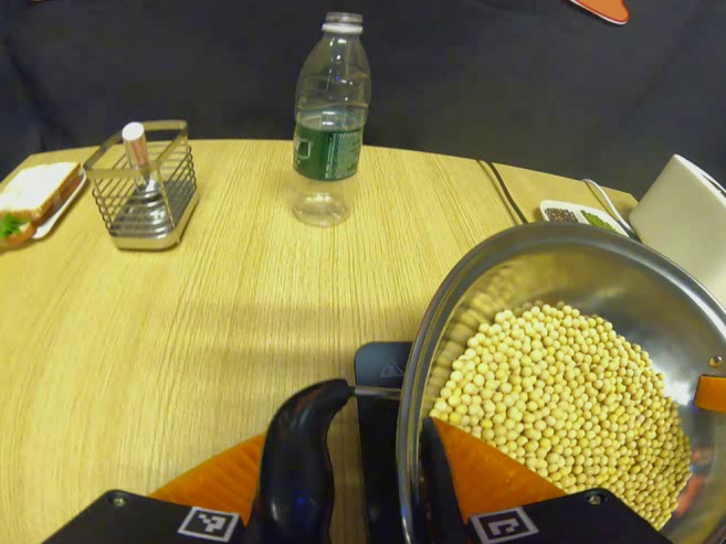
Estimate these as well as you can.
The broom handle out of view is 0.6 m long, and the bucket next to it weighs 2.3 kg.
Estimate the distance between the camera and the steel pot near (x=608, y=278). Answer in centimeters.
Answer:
18.9
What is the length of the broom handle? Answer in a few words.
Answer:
0.6 m
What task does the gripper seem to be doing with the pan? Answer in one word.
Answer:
Lifting
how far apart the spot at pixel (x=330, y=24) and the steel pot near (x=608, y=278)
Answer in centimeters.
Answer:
27.1
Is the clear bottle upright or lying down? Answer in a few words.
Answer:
It is upright.
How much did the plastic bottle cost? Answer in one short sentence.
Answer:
I can't tell the bottle's price from the photo.
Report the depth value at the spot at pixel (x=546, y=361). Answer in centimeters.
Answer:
17.8
